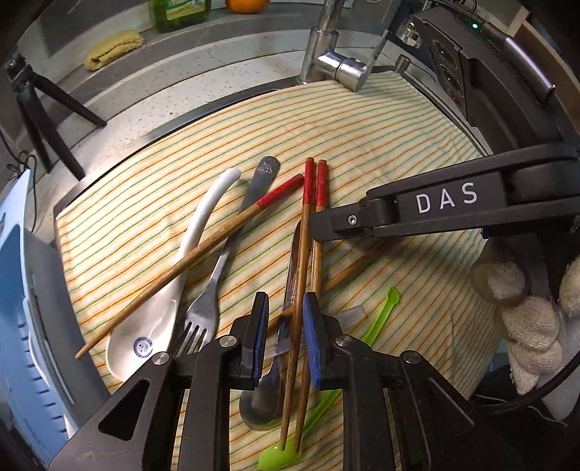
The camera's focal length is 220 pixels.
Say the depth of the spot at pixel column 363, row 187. 17.9cm
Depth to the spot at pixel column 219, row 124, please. 18.4cm
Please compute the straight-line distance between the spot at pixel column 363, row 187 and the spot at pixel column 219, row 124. 14.5cm
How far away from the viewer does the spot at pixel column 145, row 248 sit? 14.2cm
